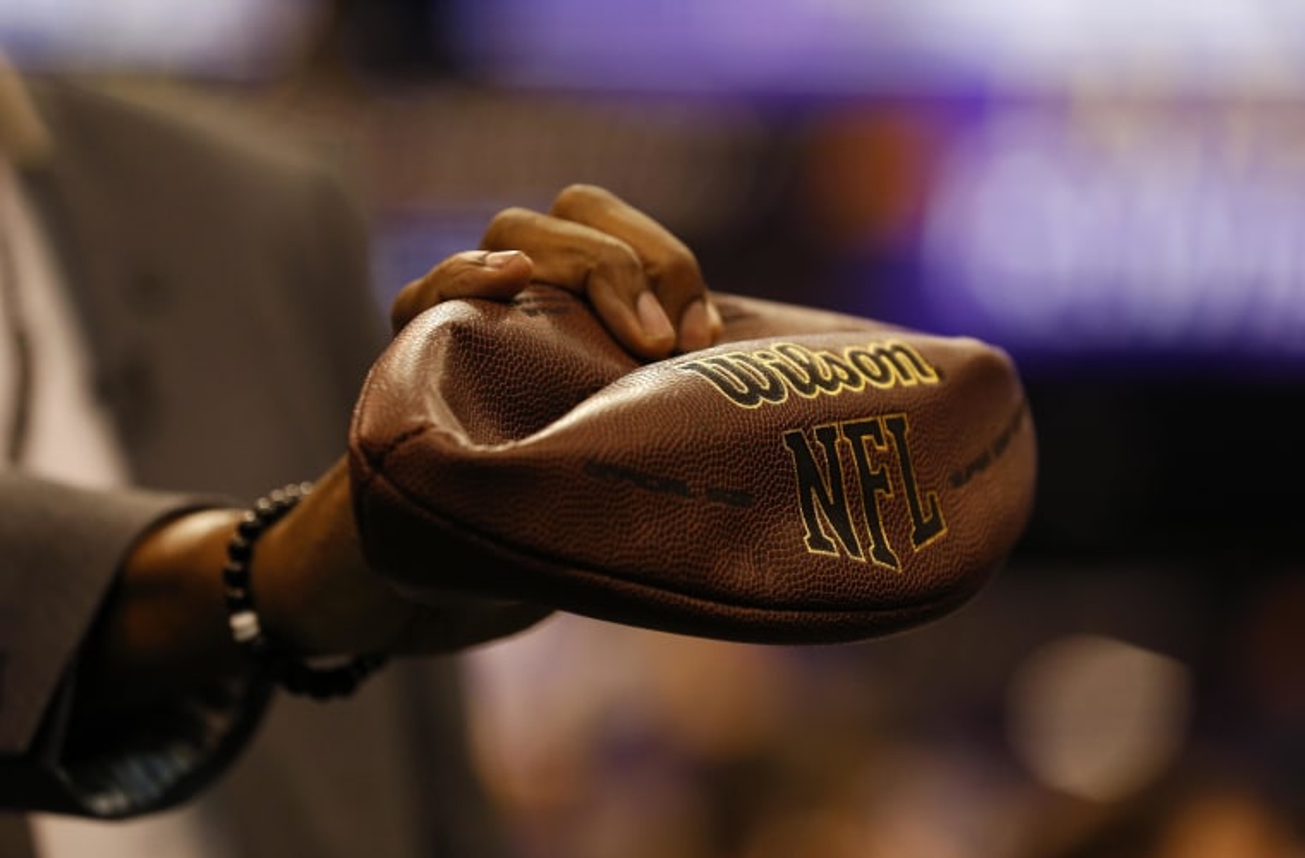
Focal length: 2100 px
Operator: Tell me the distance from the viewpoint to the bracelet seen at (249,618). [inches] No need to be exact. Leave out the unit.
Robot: 32
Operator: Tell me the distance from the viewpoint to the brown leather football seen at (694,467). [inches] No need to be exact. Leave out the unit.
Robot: 27
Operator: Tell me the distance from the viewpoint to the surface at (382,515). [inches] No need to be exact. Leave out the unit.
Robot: 26
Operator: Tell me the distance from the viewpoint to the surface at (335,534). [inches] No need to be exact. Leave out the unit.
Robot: 30
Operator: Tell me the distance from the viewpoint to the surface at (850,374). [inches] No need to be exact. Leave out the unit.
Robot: 30
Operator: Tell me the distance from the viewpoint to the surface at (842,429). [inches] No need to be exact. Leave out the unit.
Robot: 29
